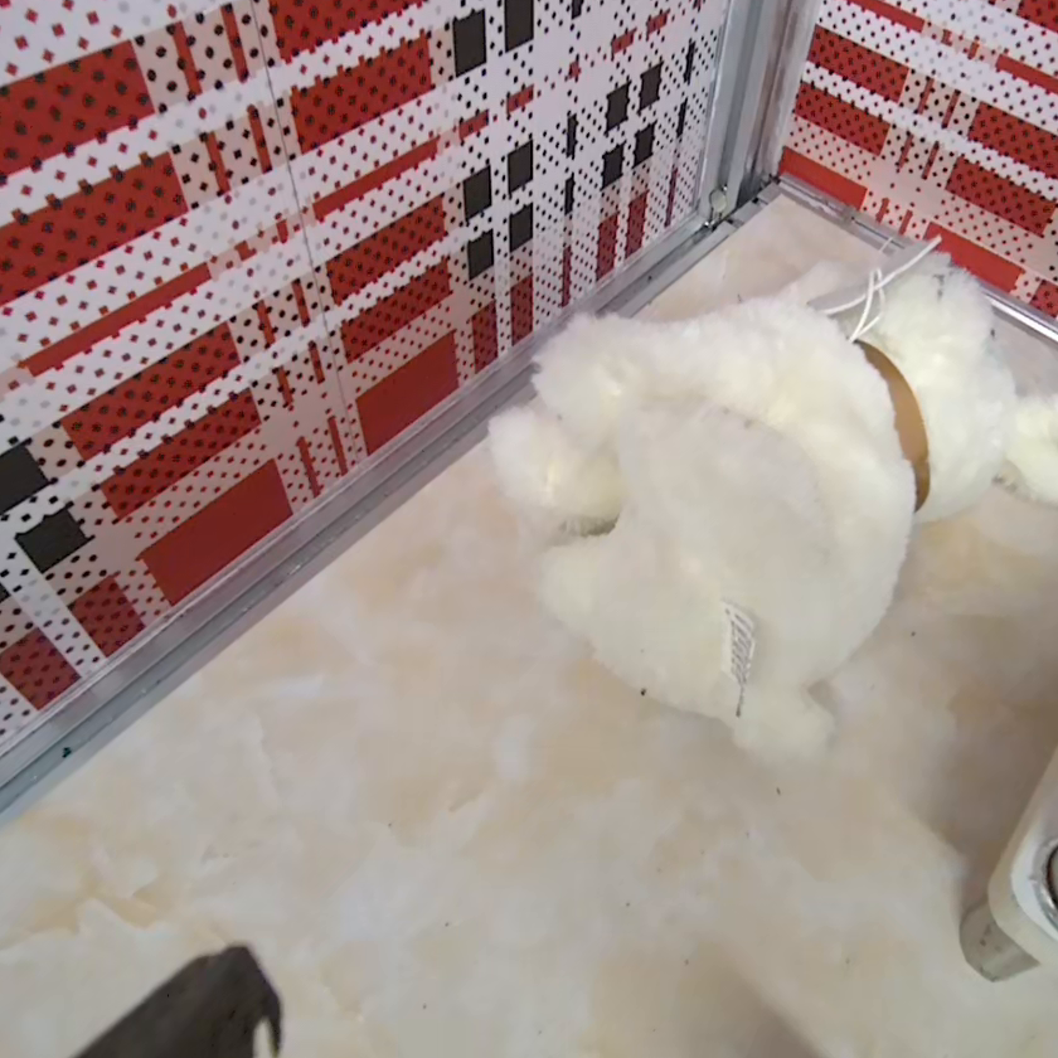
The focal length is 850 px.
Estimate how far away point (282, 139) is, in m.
0.312
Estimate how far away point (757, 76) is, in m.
0.532
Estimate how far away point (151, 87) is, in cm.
26.4
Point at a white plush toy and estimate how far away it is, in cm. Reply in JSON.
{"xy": [736, 449], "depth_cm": 27.0}
